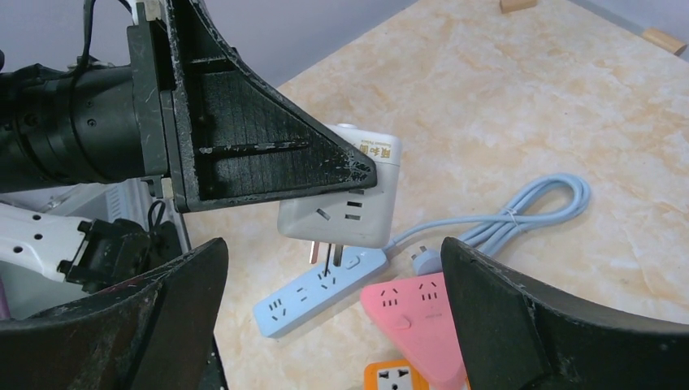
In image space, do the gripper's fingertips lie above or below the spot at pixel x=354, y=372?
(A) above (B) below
(A)
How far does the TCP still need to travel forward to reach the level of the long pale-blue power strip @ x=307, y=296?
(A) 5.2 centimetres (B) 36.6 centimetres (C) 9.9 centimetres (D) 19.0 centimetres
(C)
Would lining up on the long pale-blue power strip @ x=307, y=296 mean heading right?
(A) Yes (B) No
(B)
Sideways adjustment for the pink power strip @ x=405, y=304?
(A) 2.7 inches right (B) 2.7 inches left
(A)
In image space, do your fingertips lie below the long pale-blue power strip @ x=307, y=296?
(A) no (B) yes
(A)
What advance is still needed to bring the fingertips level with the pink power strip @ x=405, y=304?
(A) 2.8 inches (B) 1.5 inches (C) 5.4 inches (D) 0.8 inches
(A)
